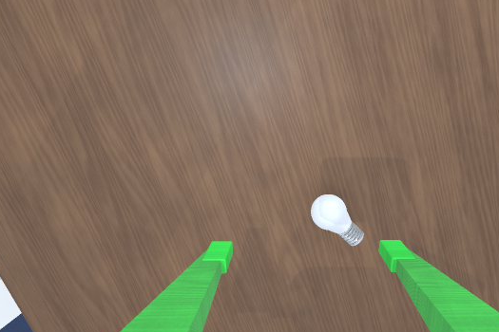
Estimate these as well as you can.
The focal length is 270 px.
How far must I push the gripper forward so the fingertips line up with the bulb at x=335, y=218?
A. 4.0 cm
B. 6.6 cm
A
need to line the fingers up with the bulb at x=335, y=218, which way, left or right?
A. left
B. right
B
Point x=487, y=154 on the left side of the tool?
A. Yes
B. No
B
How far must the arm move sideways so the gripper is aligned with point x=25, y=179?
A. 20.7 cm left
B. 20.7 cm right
A
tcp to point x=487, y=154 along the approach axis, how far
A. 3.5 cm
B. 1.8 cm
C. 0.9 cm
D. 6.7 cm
D
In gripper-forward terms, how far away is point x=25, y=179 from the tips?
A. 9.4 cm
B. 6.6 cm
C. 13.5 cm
B
